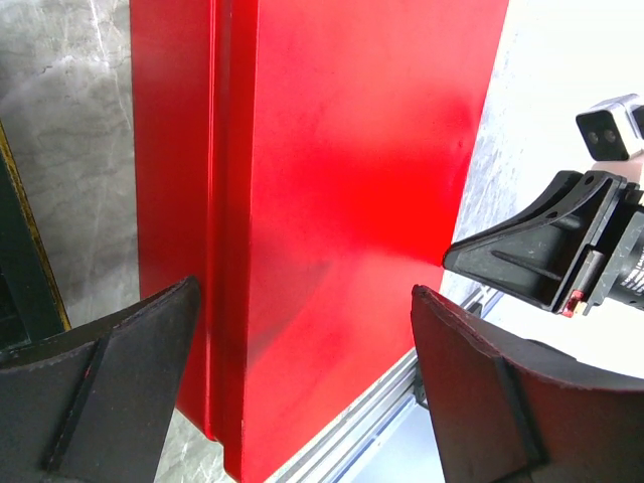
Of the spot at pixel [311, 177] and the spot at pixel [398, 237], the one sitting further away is the spot at pixel [398, 237].
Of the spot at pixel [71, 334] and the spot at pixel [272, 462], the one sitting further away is the spot at pixel [272, 462].
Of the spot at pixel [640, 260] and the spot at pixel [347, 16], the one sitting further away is the spot at pixel [640, 260].
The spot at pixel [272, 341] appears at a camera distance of 15.1cm.
